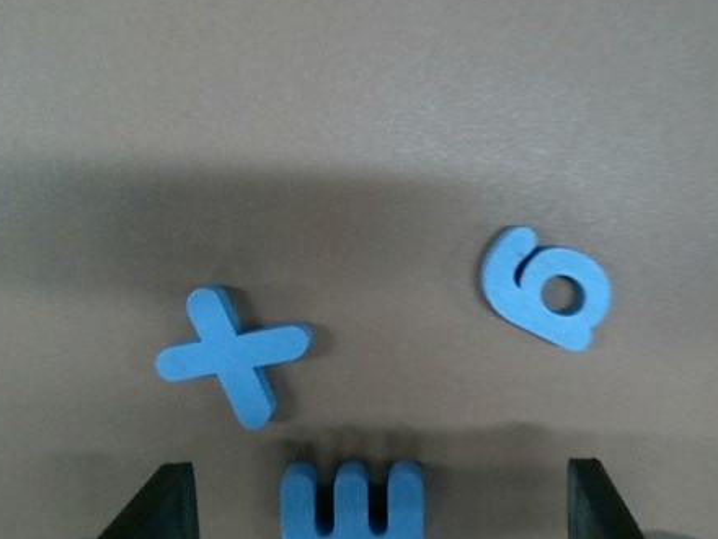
For this image, determine the depth of point column 374, row 66. I need it in inches. Digits only.
6.1

Straight-line distance, point column 374, row 66 to point column 428, row 405? I need it in inches. Digits only.
3.5

Let me know the depth of point column 514, row 10. I need it in inches. Digits only.
6.0

What distance separates point column 97, row 85 from the camera? I need it in inches. Digits only.
6.3

Point column 301, row 291 is how far from the camera? I need it in inches. Digits only.
6.5

please estimate depth for point column 428, row 405
I need it in inches. Digits only.
6.5

From the camera's point of view, is point column 689, row 121 more than 10 in away?
No.

What's the distance to point column 44, row 286 from the camera position? I need it in inches. Digits only.
6.6

